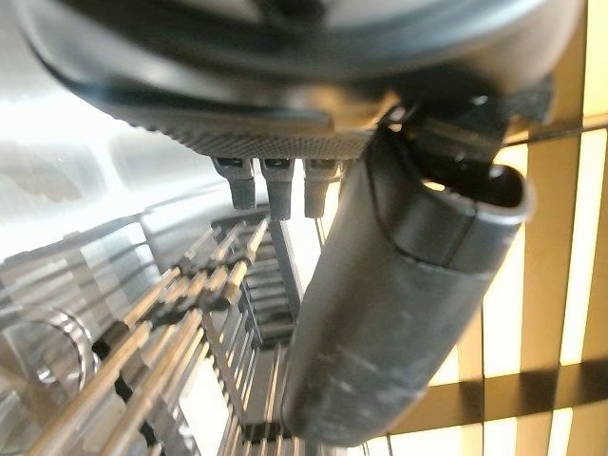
Estimate the camera's range to the point at <389, 275>. Measure in cm. Answer in JSON. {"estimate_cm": 5.0}
From where this photo was taken, how far away is the point at <386, 388> in cm? Answer in JSON. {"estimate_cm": 6.1}
The point at <314, 387> nearer to the lens than the point at <127, 81>? Answer in JSON. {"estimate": false}
